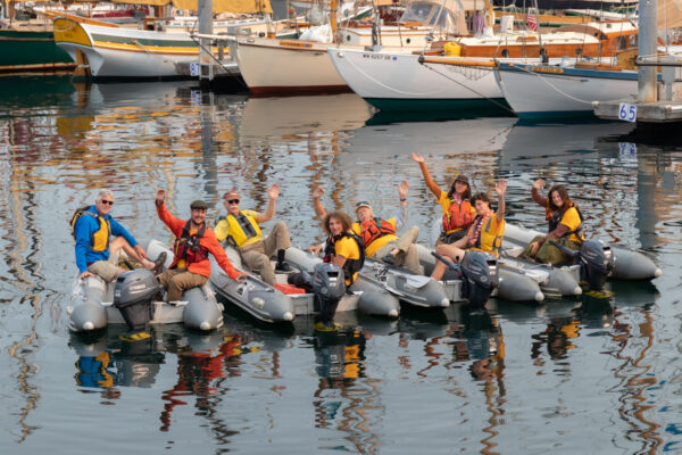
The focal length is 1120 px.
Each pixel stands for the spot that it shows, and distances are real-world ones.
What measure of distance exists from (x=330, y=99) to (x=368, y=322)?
3317 cm

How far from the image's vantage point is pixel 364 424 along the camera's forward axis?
37.8ft

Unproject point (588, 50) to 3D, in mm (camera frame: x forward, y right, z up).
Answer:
(44000, 9736, 6960)

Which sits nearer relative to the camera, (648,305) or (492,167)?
(648,305)

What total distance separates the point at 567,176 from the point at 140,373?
15.8 metres

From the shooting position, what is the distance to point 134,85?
55125mm

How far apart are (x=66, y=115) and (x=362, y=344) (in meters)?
29.3

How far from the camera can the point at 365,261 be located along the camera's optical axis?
16.6 meters

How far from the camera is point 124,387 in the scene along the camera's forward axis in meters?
12.7

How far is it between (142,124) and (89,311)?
79.5ft

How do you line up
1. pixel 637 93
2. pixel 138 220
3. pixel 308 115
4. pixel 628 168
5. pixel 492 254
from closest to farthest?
pixel 492 254
pixel 138 220
pixel 628 168
pixel 637 93
pixel 308 115

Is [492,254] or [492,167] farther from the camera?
[492,167]

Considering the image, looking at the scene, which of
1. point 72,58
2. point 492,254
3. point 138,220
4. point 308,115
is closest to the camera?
point 492,254

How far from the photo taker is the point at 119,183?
25.9 m

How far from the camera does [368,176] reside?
2670 cm

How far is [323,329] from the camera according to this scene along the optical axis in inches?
580

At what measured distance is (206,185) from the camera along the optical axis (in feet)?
83.8

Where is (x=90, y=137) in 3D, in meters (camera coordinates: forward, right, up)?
(34.66, -7.77, 2.80)

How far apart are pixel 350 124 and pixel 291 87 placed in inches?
462

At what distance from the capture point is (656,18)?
30.8 meters

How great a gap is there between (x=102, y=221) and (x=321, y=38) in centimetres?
3416

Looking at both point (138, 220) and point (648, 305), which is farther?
point (138, 220)

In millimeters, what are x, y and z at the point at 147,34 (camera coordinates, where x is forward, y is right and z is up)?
(56250, -9757, 9699)
